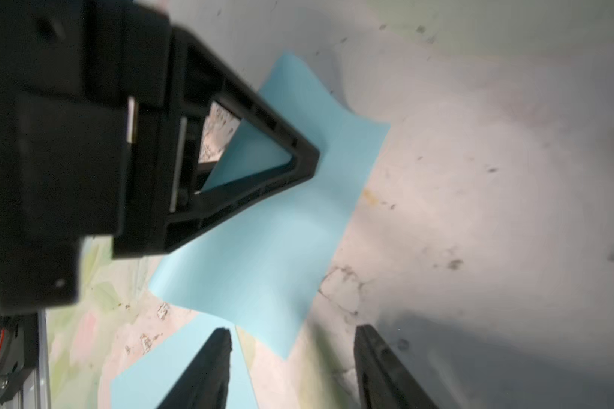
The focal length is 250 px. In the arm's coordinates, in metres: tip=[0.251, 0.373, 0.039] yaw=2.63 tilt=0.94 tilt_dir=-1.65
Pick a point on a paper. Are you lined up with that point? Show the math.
Paper: at (273, 247)
Spot straight below the gripper: (315, 329)
Error right in the picture ≈ -0.015 m
Error up in the picture ≈ 0.034 m
Picture right, in the arm's axes = (cos(yaw), sin(yaw)) = (cos(2.63), sin(2.63)) = (-0.872, 0.490)
Picture up, in the arm's axes = (-sin(yaw), cos(yaw)) = (-0.490, -0.872)
Move = error right * picture right + error up * picture up = -0.015 * (-0.872, 0.490) + 0.034 * (-0.490, -0.872) = (-0.004, -0.037) m
Goal = tip + move = (0.251, 0.373) + (-0.004, -0.037) = (0.247, 0.336) m
Length of the move = sqrt((-0.004)^2 + (-0.037)^2) = 0.037 m
Lined up (within 0.02 m)? 0.037 >= 0.02, so no
